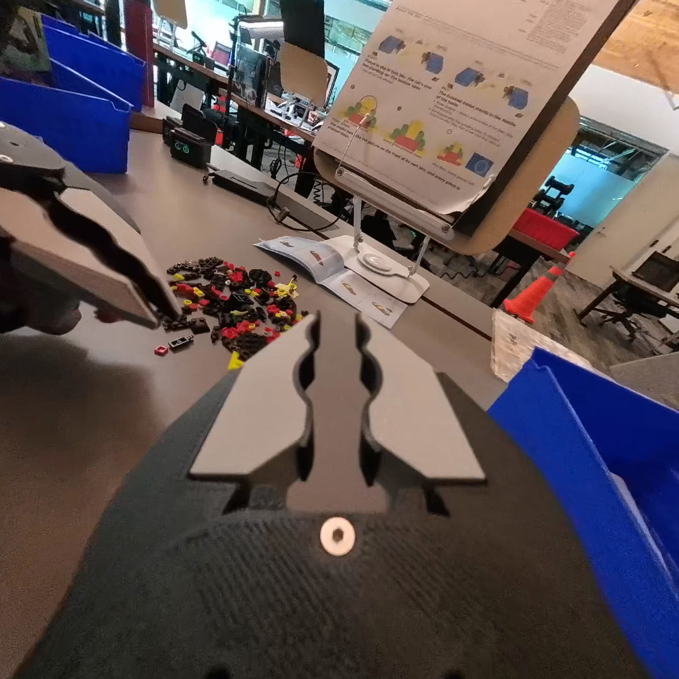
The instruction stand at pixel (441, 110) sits 41.7 centimeters from the camera.
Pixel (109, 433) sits 19.3 centimeters from the camera.
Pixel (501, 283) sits 364.5 centimeters from the camera.
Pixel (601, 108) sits 479.6 centimeters from the camera.
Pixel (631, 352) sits 339.8 centimeters from the camera.
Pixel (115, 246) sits 16.2 centimeters from the camera.
